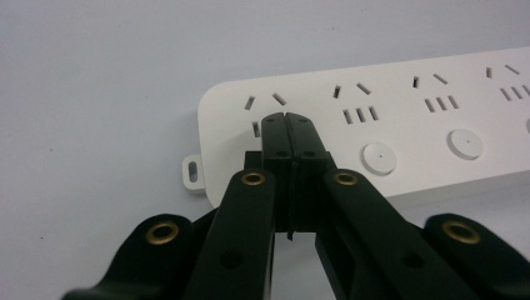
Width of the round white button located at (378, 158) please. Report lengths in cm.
1.5 cm
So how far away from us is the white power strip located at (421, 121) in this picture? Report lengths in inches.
Its depth is about 4.9 in.
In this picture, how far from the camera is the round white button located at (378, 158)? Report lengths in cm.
It's about 11.5 cm away.
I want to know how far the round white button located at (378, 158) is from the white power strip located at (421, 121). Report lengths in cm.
About 3.2 cm.
